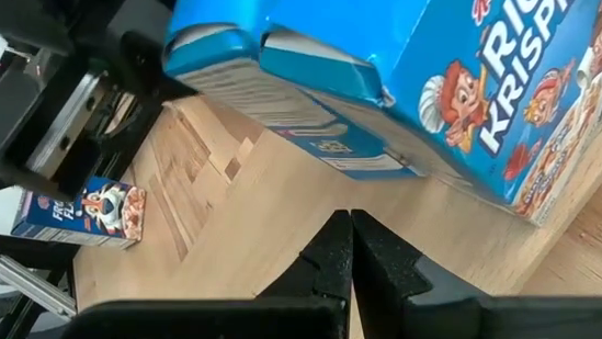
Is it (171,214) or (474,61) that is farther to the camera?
(171,214)

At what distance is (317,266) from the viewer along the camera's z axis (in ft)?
0.228

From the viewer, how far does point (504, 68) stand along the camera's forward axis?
0.074 metres

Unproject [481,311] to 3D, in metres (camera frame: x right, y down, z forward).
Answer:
(0.018, 0.014, 0.035)

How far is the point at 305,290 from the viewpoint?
61mm

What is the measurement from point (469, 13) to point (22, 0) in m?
0.169

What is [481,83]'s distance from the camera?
70 mm

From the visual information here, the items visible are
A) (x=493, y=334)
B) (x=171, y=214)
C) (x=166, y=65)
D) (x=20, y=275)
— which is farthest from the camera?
(x=20, y=275)

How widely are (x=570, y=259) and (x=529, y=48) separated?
134mm

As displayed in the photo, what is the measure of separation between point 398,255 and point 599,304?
0.041 meters

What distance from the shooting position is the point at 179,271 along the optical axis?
0.298 m

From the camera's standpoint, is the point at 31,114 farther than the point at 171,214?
No

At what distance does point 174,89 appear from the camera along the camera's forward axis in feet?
0.607

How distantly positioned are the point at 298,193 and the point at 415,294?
17.6cm

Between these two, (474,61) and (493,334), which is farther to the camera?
(474,61)

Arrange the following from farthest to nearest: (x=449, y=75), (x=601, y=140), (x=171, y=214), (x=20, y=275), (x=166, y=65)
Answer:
(x=20, y=275) > (x=171, y=214) > (x=601, y=140) > (x=166, y=65) > (x=449, y=75)

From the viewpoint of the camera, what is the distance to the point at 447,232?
0.160 metres

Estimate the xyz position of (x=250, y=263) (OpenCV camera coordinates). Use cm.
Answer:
(-3.4, 6.3, 24.3)

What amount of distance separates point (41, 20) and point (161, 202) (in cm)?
33.0

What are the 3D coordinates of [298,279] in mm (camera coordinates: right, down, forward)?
(0, 20, 65)

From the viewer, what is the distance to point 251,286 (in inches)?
9.29

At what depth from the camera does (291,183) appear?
0.786ft

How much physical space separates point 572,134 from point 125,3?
17.3 cm
